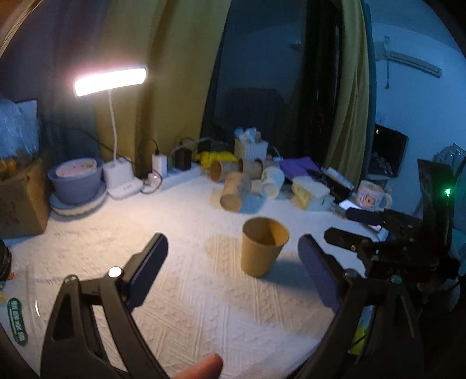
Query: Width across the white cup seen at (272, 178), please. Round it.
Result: 6 centimetres
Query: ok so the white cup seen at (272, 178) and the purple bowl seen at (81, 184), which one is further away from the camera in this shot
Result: The white cup
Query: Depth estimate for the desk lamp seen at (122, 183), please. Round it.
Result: 43 centimetres
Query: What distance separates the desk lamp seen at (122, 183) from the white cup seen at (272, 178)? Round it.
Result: 42 centimetres
